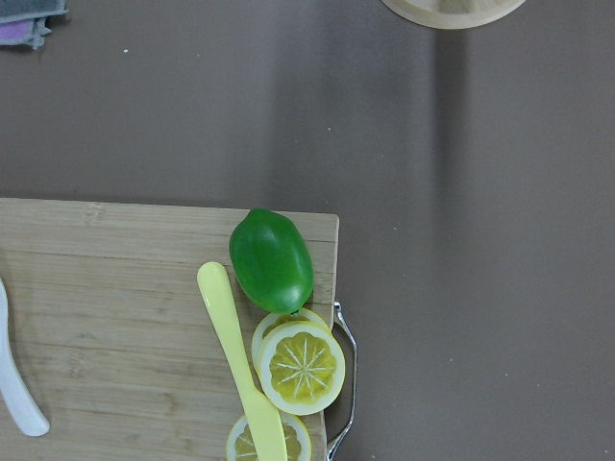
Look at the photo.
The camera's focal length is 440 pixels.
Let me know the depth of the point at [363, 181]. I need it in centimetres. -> 33.6 cm
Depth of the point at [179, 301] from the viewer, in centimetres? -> 32.5 cm
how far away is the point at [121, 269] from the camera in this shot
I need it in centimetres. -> 33.2 cm
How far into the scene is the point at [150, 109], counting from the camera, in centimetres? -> 35.7 cm
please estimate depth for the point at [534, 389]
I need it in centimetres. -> 31.0 cm
